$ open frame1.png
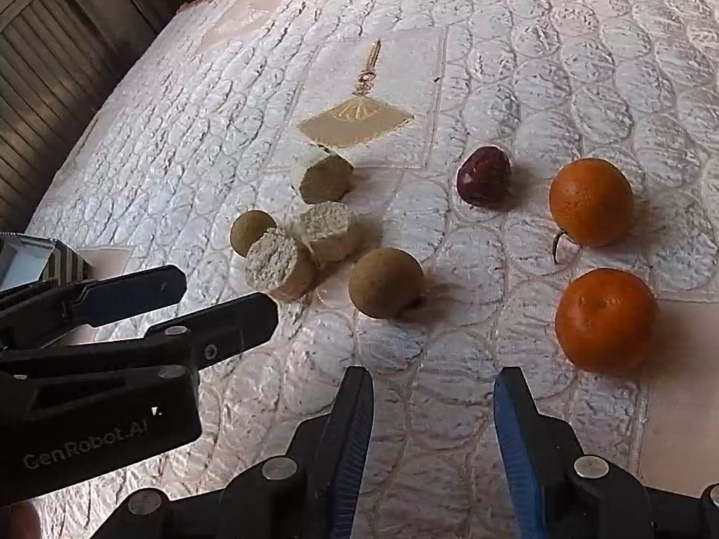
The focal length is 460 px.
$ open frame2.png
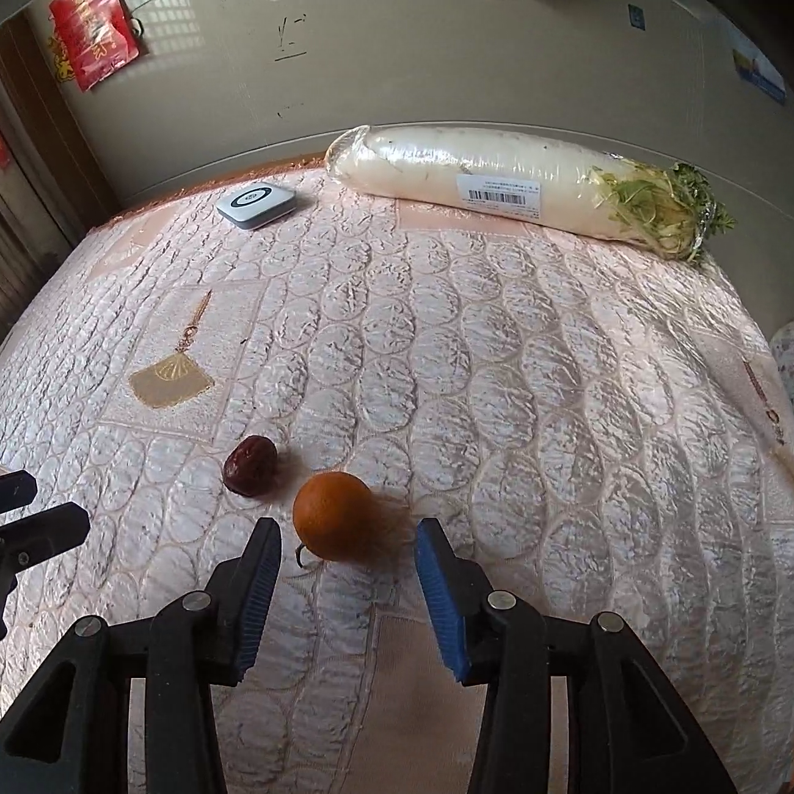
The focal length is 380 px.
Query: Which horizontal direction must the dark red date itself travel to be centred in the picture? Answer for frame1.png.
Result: Left.
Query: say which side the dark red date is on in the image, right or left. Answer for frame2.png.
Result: Left.
